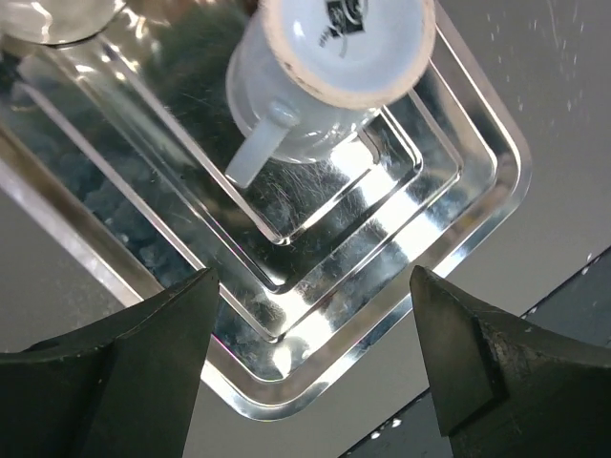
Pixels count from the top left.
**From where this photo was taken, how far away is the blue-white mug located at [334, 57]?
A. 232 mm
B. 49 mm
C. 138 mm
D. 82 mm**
C

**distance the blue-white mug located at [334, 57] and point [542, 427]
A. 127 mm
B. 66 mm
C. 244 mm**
A

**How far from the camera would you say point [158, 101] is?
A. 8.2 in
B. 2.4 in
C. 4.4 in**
A

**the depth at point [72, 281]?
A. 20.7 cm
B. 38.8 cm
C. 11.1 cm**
A

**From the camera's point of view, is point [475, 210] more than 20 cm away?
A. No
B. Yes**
B

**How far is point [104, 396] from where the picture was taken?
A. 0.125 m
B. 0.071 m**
B

